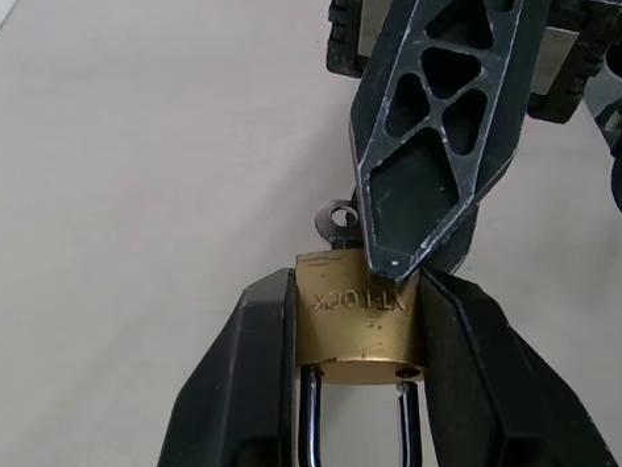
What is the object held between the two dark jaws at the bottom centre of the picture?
A brass padlock
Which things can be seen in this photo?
A padlock, a key, dark gripper parts and a pale surface
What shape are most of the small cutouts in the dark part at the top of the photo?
Triangular
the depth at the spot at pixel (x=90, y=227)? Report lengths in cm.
approximately 26.4cm
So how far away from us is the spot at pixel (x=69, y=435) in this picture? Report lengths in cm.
approximately 19.8cm
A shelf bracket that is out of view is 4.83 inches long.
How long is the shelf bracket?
The shelf bracket is 4.83 inches long.
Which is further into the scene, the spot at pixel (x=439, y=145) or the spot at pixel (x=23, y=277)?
the spot at pixel (x=23, y=277)
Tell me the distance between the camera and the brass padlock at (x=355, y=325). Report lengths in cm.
approximately 9.3cm
